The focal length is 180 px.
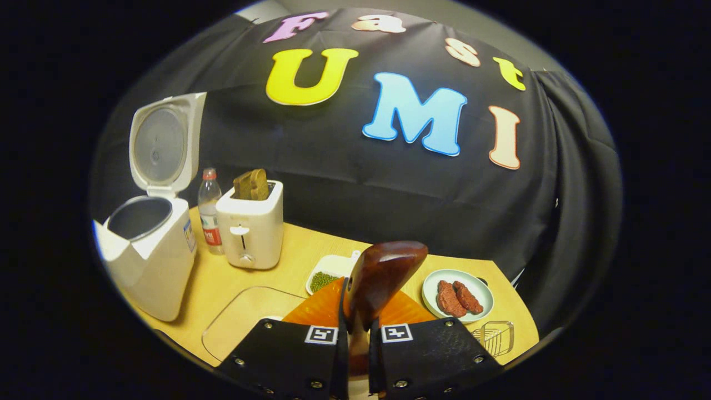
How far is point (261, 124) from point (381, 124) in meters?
0.420

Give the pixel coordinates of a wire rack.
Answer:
[494, 336]

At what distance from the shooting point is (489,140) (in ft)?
1.664

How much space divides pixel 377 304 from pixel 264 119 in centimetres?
67.6

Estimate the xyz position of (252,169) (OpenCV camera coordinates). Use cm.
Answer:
(-38.7, -14.4, 57.2)

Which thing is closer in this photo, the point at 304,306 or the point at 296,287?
the point at 304,306

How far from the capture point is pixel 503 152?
507 millimetres

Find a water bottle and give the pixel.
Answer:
(209, 209)

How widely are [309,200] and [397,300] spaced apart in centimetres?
54.8

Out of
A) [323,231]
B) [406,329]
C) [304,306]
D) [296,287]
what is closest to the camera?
[406,329]

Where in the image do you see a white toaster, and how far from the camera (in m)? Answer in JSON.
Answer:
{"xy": [251, 225], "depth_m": 0.279}

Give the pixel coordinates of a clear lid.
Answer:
(244, 317)

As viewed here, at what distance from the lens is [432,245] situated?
625 millimetres

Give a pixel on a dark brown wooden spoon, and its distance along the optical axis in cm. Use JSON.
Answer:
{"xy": [382, 273], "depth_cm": 6.7}

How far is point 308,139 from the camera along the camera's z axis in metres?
0.538

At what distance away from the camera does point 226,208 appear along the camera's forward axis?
0.260 metres

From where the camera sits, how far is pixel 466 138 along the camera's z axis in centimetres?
51.7

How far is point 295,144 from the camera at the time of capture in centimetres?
54.1

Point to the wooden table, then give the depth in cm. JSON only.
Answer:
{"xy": [294, 244], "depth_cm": 44.7}

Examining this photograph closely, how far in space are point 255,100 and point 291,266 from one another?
2.133 ft

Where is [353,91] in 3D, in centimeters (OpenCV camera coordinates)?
(-1.0, -42.3, 48.2)

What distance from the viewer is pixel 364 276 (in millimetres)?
69

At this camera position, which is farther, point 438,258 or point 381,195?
point 381,195
